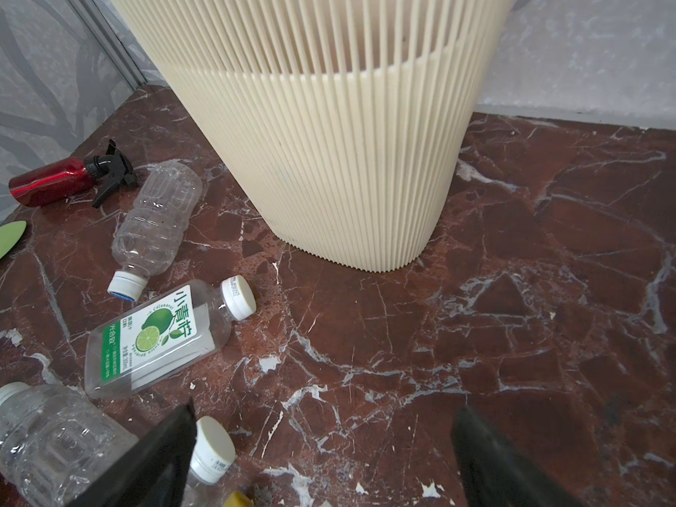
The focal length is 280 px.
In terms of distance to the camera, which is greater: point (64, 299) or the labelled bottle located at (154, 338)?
point (64, 299)
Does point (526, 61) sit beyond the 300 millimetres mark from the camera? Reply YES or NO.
YES
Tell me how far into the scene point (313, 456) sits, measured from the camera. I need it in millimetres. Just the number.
226
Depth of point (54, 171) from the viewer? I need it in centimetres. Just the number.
41.1
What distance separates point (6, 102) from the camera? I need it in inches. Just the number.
18.2
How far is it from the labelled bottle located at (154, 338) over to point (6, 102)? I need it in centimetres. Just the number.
56.3
